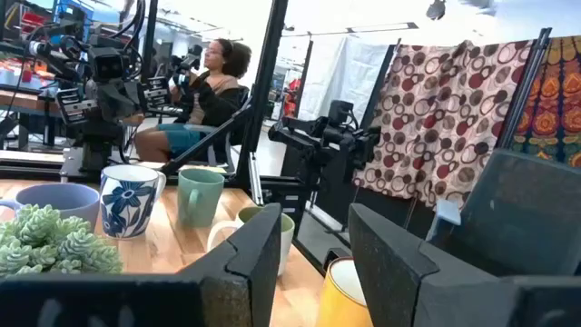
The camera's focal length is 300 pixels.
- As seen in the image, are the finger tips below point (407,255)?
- No.
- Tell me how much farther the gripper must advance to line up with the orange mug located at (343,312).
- 13.2 cm.
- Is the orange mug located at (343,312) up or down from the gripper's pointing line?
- Down.
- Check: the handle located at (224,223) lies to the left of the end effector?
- Yes.
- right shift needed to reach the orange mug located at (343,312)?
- Yes.
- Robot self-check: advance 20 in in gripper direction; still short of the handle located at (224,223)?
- No.
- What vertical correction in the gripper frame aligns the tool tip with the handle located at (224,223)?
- 18.3 cm down.
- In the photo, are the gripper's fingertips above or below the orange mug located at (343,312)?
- Above.
